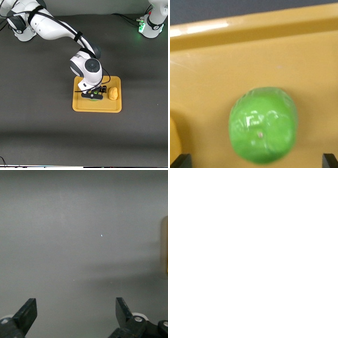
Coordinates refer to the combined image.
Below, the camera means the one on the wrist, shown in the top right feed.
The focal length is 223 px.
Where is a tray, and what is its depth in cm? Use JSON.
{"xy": [254, 31], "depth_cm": 23.4}
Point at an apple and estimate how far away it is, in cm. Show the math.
Position in the image: (262, 124)
Opposite edges: (228, 125), (297, 125)
Apparent size = 297 - 228 = 69 px
Physical size ~ 6.1 cm
Distance from the camera = focal length * physical size / apparent size = 223 * 6.1 / 69 = 19.7 cm
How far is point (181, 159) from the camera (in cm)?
14.2
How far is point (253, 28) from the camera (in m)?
0.230
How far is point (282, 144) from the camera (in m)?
0.181
